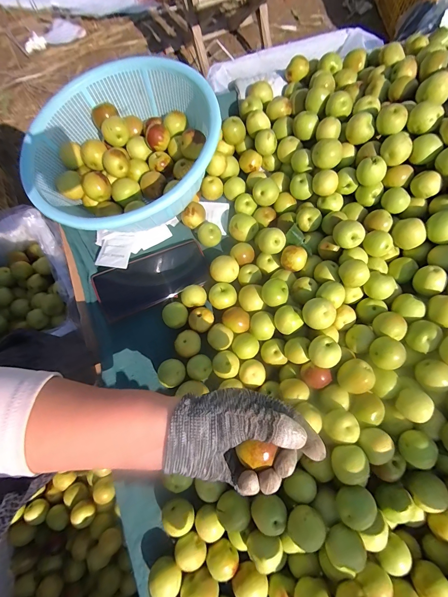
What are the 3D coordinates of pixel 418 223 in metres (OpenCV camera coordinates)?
(0.248, -0.095, 0.381)

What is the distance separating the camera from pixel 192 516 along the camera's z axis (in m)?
0.34

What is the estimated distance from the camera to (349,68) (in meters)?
0.49

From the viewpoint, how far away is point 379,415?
1.097ft

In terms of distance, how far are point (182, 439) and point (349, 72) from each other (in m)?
0.59

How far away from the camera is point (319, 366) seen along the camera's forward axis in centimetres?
34.8

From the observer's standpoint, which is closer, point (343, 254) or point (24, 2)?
point (343, 254)

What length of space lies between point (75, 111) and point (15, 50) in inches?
38.28

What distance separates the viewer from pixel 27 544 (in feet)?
1.62

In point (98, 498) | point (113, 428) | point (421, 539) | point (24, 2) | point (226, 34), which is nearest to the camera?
point (113, 428)

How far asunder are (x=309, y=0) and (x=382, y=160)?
1.24m

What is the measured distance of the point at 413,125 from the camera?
0.39 m

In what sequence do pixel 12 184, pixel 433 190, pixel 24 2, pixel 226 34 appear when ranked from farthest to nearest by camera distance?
pixel 24 2
pixel 226 34
pixel 12 184
pixel 433 190

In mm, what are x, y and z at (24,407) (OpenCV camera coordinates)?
(-161, 88, 240)

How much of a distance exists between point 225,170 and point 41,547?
678 millimetres

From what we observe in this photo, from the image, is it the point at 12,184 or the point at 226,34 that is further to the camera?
the point at 226,34

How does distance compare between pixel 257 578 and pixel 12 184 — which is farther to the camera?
pixel 12 184

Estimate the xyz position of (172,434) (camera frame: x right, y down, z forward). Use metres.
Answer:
(-0.040, 0.105, 0.230)

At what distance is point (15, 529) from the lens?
494 mm

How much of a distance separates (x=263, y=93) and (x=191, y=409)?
504mm

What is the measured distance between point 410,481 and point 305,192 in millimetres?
386

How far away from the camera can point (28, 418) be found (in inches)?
9.33

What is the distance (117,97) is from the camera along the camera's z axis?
469 mm
